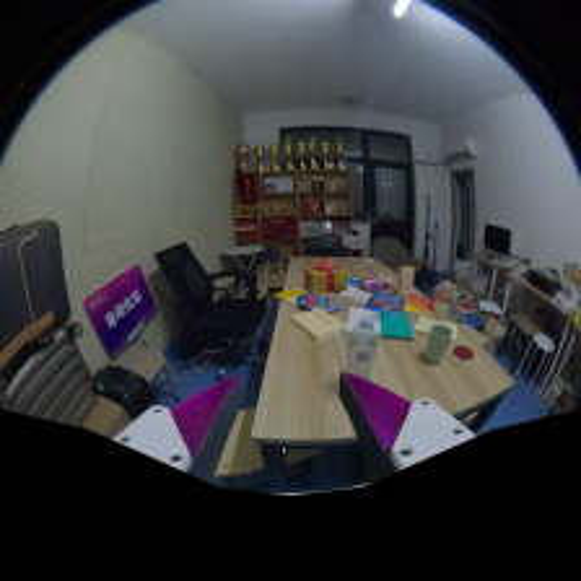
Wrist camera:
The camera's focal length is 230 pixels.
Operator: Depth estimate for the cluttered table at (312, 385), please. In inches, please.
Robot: ~23.0in
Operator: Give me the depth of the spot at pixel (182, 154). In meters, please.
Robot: ~1.782m
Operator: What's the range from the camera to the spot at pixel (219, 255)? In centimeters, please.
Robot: ~298.5cm
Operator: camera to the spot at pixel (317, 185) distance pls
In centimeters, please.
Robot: ~332.6cm
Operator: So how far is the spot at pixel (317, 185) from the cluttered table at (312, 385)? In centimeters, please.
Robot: ~336.1cm
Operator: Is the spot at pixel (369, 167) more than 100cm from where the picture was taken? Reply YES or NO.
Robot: YES
